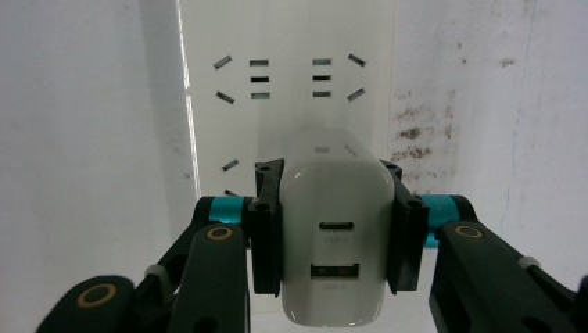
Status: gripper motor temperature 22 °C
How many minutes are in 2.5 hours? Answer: There are 150 minutes in 2.5 hours.
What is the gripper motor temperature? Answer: The gripper motor temperature is 22 °C.
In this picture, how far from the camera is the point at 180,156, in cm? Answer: About 15.5 centimetres from the camera.
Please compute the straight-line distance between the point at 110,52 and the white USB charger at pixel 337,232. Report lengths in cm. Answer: Roughly 13.6 centimetres.
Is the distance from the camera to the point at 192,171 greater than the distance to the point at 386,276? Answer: Yes
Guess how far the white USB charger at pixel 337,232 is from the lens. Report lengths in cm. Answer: I'd estimate 8.0 centimetres.
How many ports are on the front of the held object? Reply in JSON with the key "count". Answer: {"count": 2}
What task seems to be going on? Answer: Plugging a charger into a power strip, or unplugging it
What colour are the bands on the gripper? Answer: Teal
